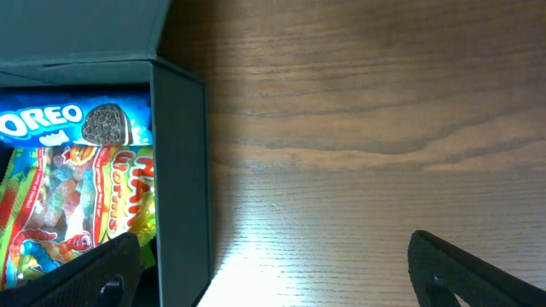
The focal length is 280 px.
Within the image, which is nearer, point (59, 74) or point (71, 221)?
point (59, 74)

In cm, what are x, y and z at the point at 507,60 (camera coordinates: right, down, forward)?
(17.5, -6.8, 20.3)

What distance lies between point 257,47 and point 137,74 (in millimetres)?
96

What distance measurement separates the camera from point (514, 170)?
0.209m

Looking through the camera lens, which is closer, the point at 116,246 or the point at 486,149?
the point at 116,246

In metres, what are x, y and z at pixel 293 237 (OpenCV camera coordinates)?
(0.019, 0.073, 0.238)

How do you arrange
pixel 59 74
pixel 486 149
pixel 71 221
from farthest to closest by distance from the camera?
pixel 71 221 > pixel 486 149 > pixel 59 74

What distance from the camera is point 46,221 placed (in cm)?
23.8

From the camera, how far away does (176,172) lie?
18.6 centimetres

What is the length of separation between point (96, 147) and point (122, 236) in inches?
7.01

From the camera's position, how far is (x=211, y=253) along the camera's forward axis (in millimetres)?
244

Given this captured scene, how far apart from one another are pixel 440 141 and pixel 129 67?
0.754 ft

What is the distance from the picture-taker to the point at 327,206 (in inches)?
9.11

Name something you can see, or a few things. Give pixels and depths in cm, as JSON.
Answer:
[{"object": "container", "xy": [178, 170], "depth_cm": 19.0}]

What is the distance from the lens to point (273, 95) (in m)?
0.230

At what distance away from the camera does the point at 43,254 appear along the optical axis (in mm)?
228

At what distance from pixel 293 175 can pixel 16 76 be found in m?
0.218

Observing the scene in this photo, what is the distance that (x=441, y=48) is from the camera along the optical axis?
0.209 meters
